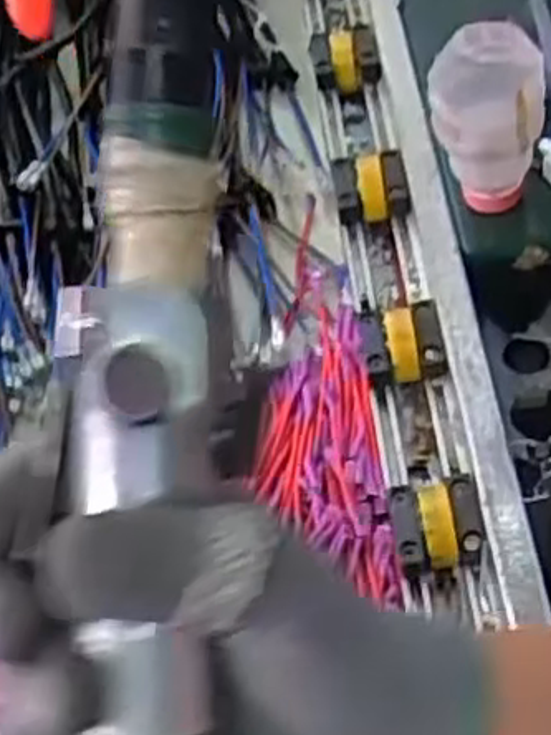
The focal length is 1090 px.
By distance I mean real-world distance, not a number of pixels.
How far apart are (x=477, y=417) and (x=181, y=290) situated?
1.258 feet

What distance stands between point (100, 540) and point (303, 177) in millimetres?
628

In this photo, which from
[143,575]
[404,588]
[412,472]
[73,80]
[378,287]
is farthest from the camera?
[73,80]

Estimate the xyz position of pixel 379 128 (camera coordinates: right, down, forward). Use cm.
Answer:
(8.2, -18.6, 85.8)

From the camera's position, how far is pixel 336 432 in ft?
2.307

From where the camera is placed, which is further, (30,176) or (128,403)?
(30,176)

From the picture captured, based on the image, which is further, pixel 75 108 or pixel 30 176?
pixel 75 108

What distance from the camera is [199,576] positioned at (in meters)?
0.245

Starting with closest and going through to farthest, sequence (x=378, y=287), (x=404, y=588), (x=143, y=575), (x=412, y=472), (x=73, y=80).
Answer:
(x=143, y=575) → (x=404, y=588) → (x=412, y=472) → (x=378, y=287) → (x=73, y=80)

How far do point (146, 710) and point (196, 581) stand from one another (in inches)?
1.75

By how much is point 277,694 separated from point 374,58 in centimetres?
68.9

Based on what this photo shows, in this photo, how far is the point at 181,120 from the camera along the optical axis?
0.866 ft

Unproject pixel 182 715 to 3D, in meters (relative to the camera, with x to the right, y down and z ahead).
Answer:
(-0.023, 0.087, 0.268)

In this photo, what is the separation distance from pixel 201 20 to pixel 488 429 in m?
0.552

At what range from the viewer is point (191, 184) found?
0.868ft

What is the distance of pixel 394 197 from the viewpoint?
2.574ft

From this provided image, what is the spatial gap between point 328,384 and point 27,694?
1.589ft

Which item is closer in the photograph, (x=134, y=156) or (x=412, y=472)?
(x=134, y=156)

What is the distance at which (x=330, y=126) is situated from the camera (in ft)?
2.894

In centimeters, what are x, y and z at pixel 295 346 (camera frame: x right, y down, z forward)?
(1.4, -1.4, 76.2)

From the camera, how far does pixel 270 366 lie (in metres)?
0.757

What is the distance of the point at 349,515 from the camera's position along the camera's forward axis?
2.168 feet

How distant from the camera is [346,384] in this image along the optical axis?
0.720 metres
